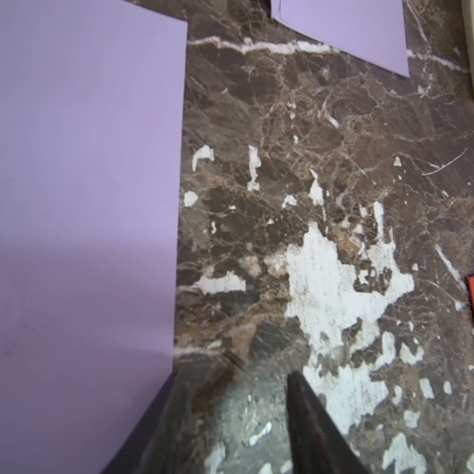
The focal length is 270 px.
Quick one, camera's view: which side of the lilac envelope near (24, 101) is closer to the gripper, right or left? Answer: right
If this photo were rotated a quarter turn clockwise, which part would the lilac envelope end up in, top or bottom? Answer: top
